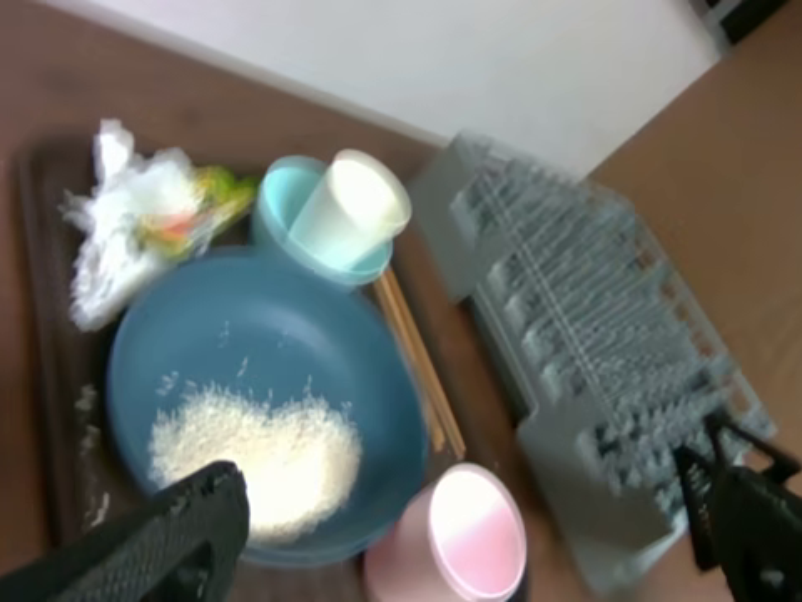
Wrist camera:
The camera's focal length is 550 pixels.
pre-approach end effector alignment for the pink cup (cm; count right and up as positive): [-2.9, -18.8]
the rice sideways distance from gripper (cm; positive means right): -12.2
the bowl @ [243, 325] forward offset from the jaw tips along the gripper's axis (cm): 26.2
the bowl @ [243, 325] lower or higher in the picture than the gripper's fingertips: higher
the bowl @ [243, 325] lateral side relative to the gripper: left
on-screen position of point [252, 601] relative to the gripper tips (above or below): below
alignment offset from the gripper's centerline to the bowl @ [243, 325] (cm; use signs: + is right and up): [-16.5, -10.8]
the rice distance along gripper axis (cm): 20.7
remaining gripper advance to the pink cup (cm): 13.4
